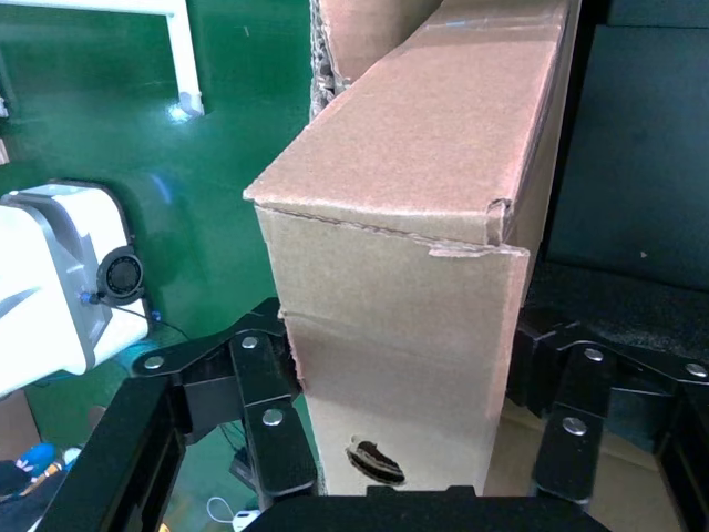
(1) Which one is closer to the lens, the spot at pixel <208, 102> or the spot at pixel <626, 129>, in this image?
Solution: spot at pixel <626, 129>
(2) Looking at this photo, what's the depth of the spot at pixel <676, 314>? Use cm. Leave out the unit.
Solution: 31.6
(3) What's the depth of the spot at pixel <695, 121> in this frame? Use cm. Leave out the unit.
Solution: 30.4
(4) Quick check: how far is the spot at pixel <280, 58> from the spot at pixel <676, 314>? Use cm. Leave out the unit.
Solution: 99.9
